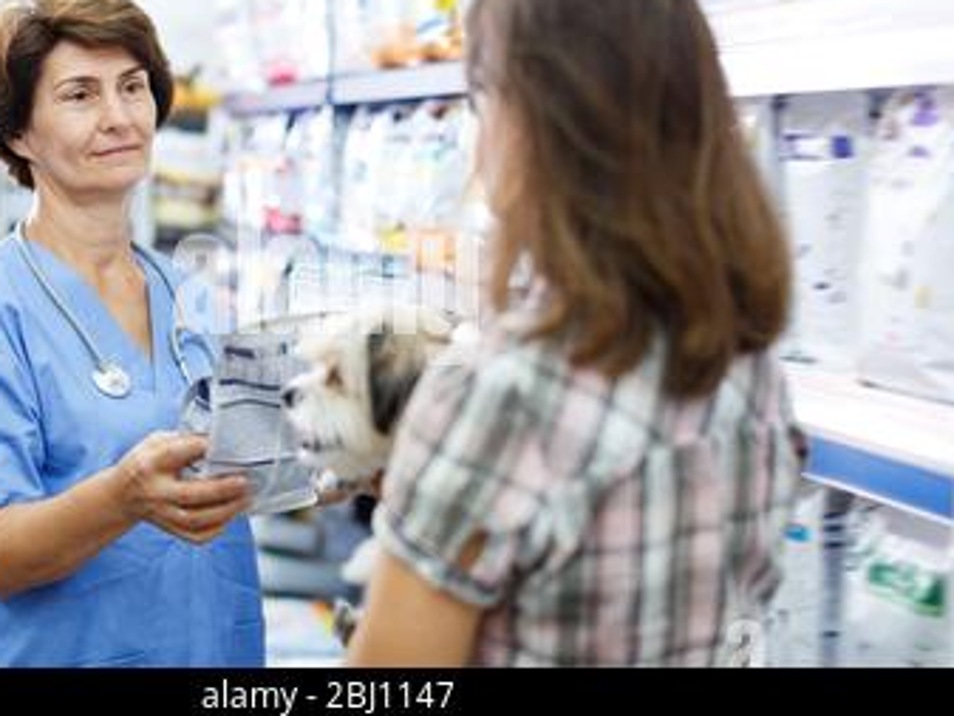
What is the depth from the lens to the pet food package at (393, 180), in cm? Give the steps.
Edge pixels: (394, 109), (394, 253)
Actual span across the view ≈ 18.6 cm
Span in pixels = 253 − 109 = 144 px
Focal length ≈ 3730 px
Depth = focal length × actual span ÷ span in pixels = 3730 × 18.6 ÷ 144 = 481.8 cm
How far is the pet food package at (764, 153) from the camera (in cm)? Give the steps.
Edge pixels: (773, 98), (778, 209)
Actual span across the view ≈ 11.2 cm
Span in pixels = √((778 − 773)² + (209 − 98)²) = 111 px
Depth = focal length × actual span ÷ span in pixels = 3730 × 11.2 ÷ 111 = 376.4 cm
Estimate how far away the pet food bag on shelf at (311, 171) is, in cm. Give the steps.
Edge pixels: (310, 113), (312, 232)
Actual span across the view ≈ 16.6 cm
Span in pixels = √((312 − 310)² + (232 − 113)²) = 119 px
Depth = focal length × actual span ÷ span in pixels = 3730 × 16.6 ÷ 119 = 520.3 cm
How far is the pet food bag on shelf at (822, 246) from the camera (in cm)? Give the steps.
Edge pixels: (824, 93), (808, 361)
Actual span across the view ≈ 26.2 cm
Span in pixels = √((824 − 808)² + (361 − 93)²) = 268 px
Depth = focal length × actual span ÷ span in pixels = 3730 × 26.2 ÷ 268 = 364.6 cm
